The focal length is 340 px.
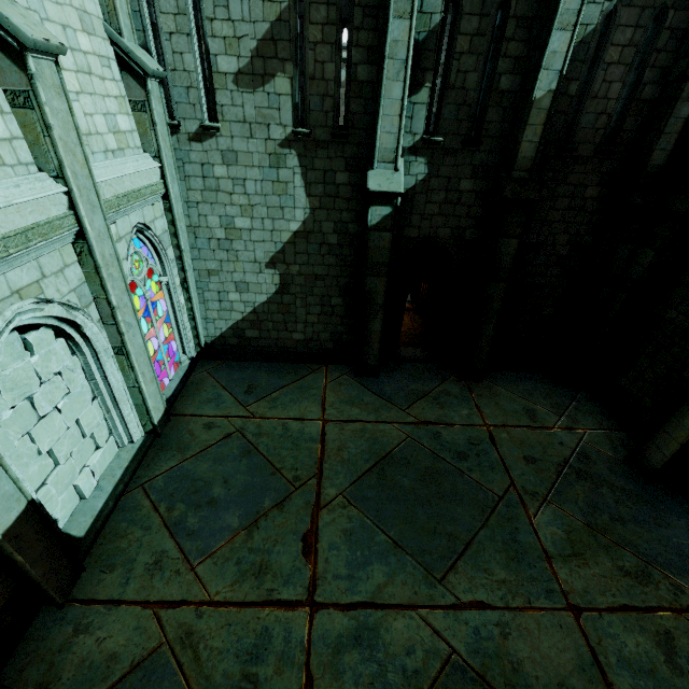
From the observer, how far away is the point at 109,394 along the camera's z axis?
7.03 m

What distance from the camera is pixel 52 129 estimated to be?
4746mm

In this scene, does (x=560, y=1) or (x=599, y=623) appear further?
(x=560, y=1)

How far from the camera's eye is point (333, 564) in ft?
19.8

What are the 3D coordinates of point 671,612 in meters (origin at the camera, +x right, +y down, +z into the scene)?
(5.40, 4.42, 5.70)

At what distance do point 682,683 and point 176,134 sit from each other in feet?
44.3

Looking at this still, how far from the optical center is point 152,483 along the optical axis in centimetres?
713

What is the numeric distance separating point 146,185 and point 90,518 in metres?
6.69

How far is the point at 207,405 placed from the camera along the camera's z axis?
9.10 meters

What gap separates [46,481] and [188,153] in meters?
7.44

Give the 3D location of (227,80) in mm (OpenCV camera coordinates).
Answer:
(-2547, -5763, 7512)

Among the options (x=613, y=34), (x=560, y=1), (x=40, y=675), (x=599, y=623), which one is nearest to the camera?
(x=40, y=675)

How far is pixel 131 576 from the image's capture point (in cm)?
571

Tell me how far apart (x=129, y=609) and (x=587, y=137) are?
13073mm

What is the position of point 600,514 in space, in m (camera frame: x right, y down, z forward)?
(5.26, 3.49, 7.09)

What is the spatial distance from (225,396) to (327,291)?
4098 millimetres

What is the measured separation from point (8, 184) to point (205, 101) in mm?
4867

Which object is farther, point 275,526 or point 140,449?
point 140,449

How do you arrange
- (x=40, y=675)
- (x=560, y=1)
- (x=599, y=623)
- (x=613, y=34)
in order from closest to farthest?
(x=40, y=675)
(x=599, y=623)
(x=560, y=1)
(x=613, y=34)

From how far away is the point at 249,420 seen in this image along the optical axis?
874 cm

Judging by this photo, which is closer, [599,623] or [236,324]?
[599,623]

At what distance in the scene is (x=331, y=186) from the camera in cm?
864

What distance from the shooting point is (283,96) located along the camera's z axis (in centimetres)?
767
